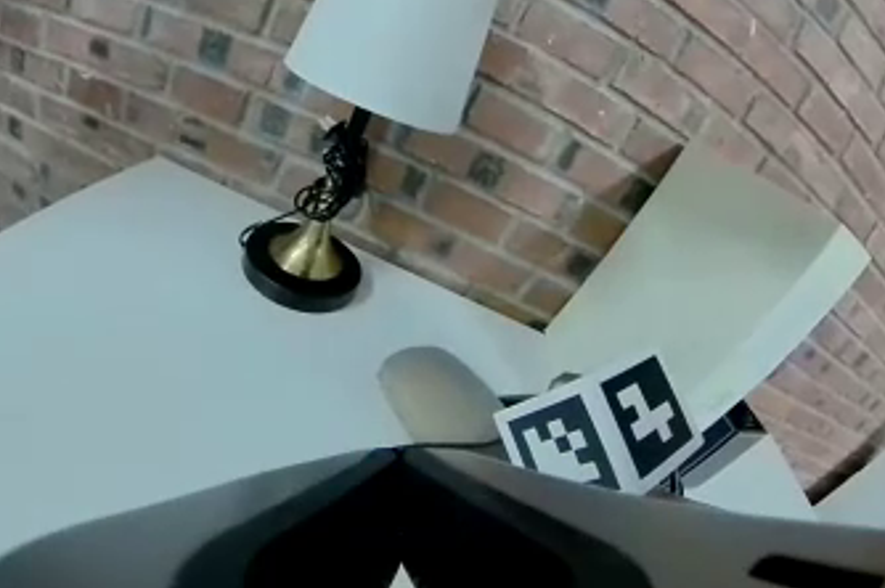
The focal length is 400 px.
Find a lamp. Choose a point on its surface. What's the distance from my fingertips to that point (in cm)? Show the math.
Where the fingertips would meet: pixel (438, 435), depth: about 11.0 cm
Lamp: pixel (398, 22), depth: about 25.6 cm
Ahead = object depth - fingertip depth = 25.6 - 11.0 = 14.6 cm
Right of the fingertips: about -1.6 cm
Down from the fingertips: about -21.4 cm
Straight-line distance = sqrt(ahead^2 + right^2 + down^2) = sqrt(14.6^2 + (-1.6)^2 + (-21.4)^2) = 26.0 cm
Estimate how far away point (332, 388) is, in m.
0.33
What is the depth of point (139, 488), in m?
0.20
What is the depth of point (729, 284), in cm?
29.7
